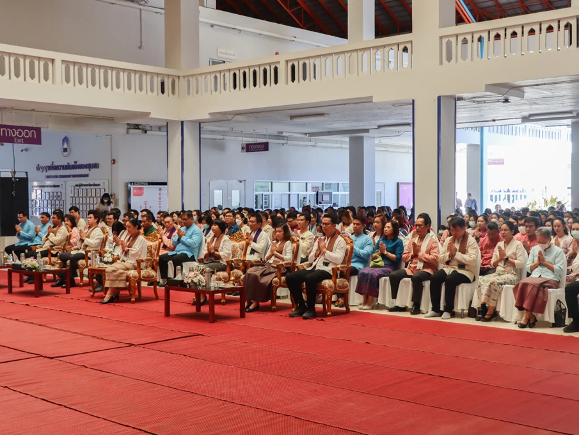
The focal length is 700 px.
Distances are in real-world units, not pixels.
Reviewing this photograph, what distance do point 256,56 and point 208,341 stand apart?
15.1m

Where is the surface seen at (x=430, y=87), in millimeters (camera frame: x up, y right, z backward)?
(2273, 2463, -12124)

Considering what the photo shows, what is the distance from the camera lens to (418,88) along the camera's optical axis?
12269 mm

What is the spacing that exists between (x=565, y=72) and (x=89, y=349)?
7983 mm

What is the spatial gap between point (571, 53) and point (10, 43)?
12402mm

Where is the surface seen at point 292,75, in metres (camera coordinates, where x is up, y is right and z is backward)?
(2.96, 0.05, -14.49)

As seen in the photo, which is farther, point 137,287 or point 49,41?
point 49,41

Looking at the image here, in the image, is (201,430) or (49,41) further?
(49,41)

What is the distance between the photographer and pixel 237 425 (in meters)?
4.76

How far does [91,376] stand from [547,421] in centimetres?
371

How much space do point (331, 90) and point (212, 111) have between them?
3203 millimetres

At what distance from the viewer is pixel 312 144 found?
23.7 meters

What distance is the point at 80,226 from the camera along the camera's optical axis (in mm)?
13414

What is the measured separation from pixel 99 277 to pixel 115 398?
6.51m

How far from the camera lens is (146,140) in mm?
19075

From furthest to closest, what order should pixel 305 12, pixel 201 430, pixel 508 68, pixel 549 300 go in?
pixel 305 12
pixel 508 68
pixel 549 300
pixel 201 430

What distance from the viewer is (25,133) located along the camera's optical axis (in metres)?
14.6

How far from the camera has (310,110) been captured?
15818mm

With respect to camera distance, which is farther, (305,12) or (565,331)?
(305,12)

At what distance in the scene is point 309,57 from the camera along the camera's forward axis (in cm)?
1375

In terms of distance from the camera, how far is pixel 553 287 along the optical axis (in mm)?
8025

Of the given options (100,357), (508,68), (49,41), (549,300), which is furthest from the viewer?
(49,41)

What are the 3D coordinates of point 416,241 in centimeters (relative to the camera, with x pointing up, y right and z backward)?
(-32, 170, -930)
